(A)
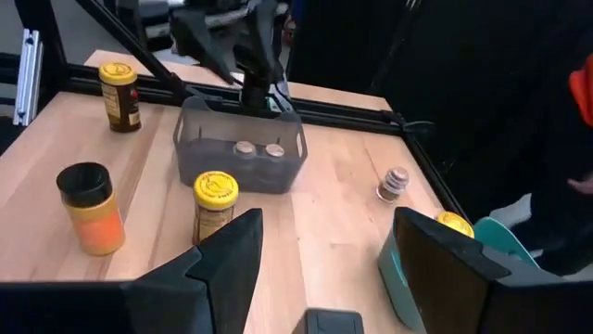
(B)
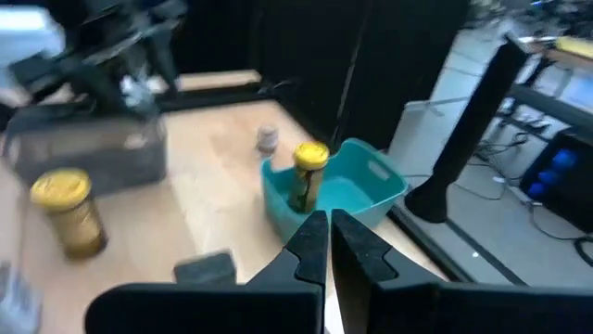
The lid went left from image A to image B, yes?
No
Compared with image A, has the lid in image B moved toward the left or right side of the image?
Right
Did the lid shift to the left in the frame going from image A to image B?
No
